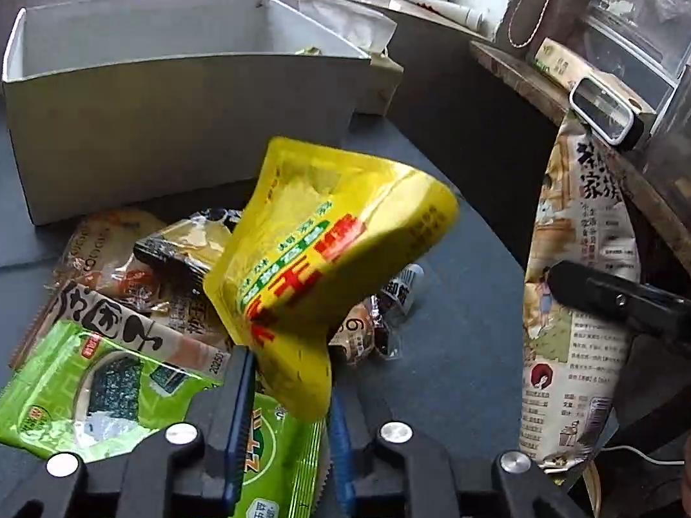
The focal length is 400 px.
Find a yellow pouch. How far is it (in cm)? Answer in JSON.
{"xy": [333, 253], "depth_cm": 9.7}
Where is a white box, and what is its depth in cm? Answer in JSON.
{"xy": [180, 118], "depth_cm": 26.3}
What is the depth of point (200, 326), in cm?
21.9
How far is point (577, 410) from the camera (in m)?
0.131
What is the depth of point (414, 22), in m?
0.550
